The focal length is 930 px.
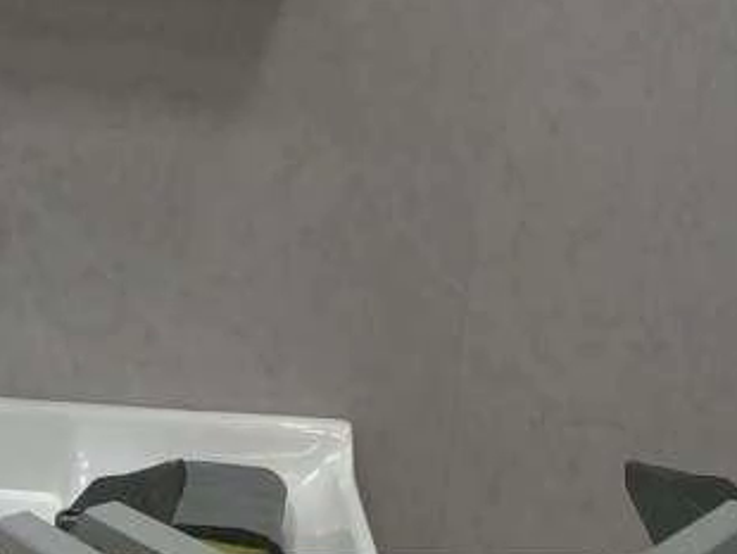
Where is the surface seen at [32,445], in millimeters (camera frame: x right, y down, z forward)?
(-269, 135, 739)

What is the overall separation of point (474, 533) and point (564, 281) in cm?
23.7

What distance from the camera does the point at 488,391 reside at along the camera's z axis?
31.76 inches

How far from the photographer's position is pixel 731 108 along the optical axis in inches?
31.33

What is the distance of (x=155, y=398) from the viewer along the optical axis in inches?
30.41

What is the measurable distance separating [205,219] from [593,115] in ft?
1.103

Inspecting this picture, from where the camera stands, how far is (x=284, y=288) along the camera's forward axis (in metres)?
0.774

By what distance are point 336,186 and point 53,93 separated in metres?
0.237

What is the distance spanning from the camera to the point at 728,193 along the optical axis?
805 mm

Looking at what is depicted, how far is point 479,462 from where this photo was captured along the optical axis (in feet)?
2.675

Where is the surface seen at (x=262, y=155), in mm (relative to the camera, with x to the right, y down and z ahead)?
(-87, -99, 757)

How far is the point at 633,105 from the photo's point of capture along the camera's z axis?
787mm

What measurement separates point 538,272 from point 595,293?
0.179 ft

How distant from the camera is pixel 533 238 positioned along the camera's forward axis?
31.19 inches

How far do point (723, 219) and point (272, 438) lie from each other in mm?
432

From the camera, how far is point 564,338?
2.649 ft

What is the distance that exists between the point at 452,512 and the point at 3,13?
558 millimetres

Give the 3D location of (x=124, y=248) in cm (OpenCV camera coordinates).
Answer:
(-19.9, -2.3, 75.4)
